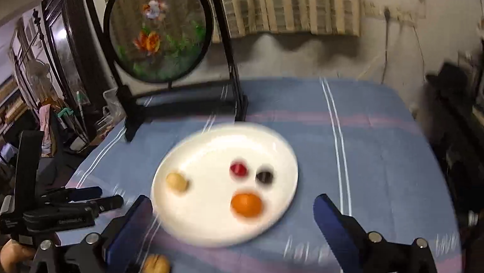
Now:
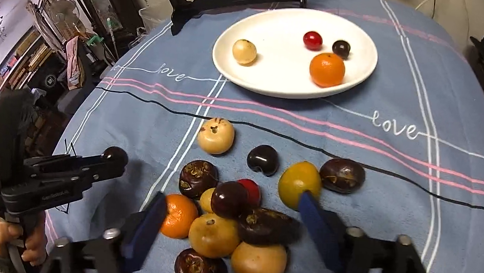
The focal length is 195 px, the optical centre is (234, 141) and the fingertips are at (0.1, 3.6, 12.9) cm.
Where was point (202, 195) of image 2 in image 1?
out of view
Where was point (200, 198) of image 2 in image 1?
out of view
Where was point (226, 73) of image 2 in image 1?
[161, 215]
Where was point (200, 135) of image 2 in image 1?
[144, 269]
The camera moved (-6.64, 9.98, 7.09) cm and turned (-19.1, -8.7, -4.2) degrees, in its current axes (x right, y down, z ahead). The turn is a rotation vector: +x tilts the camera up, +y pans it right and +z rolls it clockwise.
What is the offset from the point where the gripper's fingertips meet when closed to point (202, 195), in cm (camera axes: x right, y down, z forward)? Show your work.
In image 1: out of view, so can't triangulate
Depth by eye ~ 18.0 cm
Right of the camera ~ -3.0 cm
Down from the camera ~ 5.2 cm
Offset = (right, down, depth) - fingertips = (-3.0, 5.2, 18.0) - (0.1, 3.6, 12.9) = (-3.1, 1.6, 5.1) cm
Between the fingers? no
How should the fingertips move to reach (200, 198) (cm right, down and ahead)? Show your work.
In image 1: out of view, so can't triangulate
Depth by eye ~ 18.0 cm
Right of the camera ~ -3.3 cm
Down from the camera ~ 5.5 cm
Offset = (right, down, depth) - fingertips = (-3.3, 5.5, 18.0) - (0.1, 3.6, 12.9) = (-3.4, 1.9, 5.1) cm
Between the fingers? no
